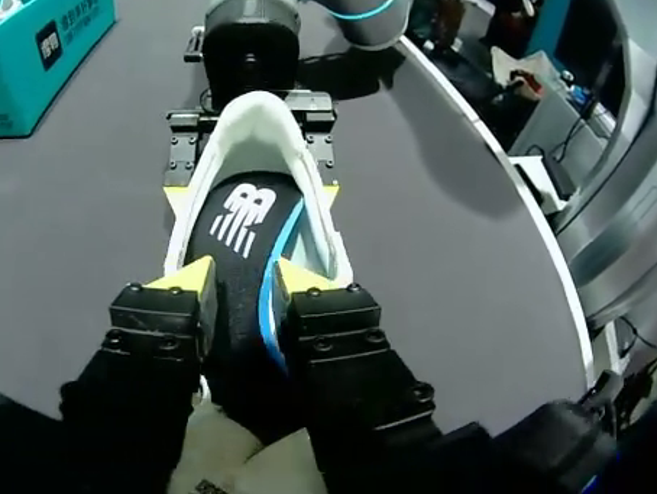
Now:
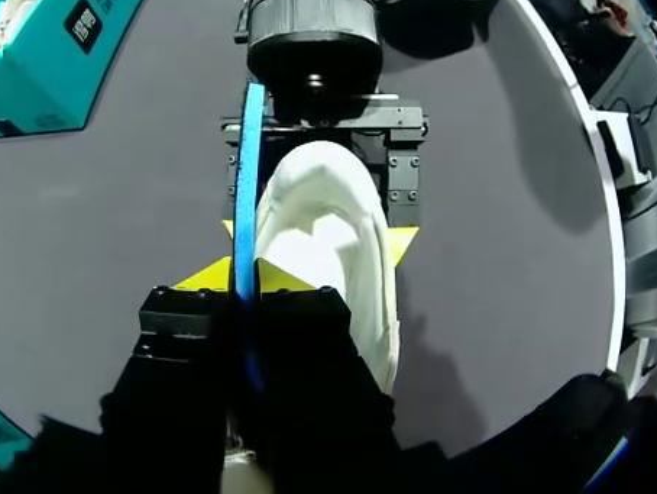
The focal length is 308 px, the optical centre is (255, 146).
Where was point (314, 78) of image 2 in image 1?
[250, 56]
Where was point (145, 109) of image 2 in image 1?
[91, 125]
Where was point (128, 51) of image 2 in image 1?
[79, 82]
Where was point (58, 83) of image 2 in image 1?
[20, 84]
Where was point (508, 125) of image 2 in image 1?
[413, 143]
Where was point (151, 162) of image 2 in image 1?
[92, 165]
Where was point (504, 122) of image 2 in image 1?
[408, 141]
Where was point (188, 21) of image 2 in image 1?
[135, 64]
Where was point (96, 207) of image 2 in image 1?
[33, 201]
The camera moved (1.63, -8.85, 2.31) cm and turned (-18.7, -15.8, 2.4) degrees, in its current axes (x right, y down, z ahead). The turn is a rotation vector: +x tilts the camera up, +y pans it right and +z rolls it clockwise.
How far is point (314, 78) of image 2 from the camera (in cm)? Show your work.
Same point in image 1: (250, 56)
Lens distortion: small
Without the rotation = (250, 56) rotated by (18.7, 15.8, -2.4) degrees = (337, -78)
Shift in y = -78 - 78 = -156 px
Pixels from centre = -78 - 146 = -224 px
Depth = (focal length × move down - pixels from centre × move ahead) / shift = (308 × (-8.85) - (-224) × 2.31) / (-156) = (-2725.8 - (-517.44)) / (-156) = -2208.36 / (-156) = 14.2 cm
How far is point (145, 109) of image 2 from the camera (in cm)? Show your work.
Same point in image 1: (91, 125)
Lens distortion: too large to triangulate
Depth by eye ≈ 31.7 cm
